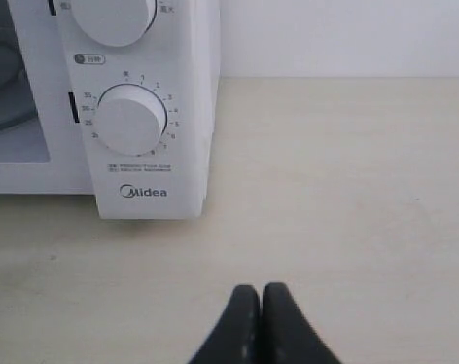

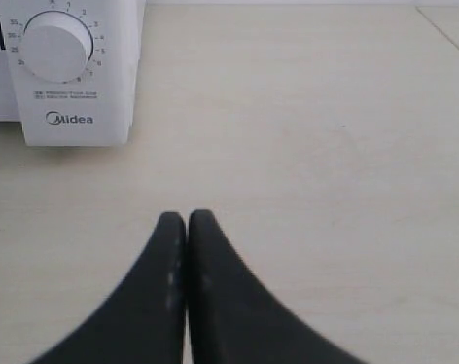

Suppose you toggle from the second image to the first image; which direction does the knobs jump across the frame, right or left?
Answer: right
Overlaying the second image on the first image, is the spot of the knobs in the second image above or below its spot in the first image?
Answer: above
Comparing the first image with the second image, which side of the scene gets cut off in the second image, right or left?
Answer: left
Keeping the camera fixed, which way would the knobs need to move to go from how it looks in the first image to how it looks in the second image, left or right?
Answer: left
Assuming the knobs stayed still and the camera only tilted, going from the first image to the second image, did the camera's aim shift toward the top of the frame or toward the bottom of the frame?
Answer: toward the bottom of the frame
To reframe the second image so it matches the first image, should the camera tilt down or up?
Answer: up
